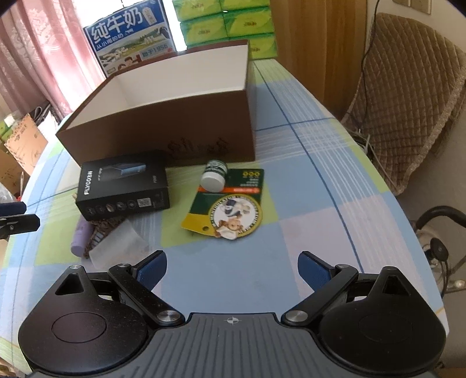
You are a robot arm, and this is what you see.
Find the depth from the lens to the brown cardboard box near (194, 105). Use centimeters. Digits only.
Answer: 24.5
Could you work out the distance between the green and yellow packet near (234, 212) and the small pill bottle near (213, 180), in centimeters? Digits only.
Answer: 5.0
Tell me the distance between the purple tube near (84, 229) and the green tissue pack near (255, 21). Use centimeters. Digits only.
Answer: 64.1
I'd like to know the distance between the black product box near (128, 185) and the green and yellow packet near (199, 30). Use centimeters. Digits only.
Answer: 52.4
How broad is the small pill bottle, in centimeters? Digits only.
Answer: 2.9
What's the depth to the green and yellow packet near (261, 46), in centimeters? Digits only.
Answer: 51.5
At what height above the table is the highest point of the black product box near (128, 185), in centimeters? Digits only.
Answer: 7.9
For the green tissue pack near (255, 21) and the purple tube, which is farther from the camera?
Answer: green tissue pack
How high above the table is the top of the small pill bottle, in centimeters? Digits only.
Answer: 2.9
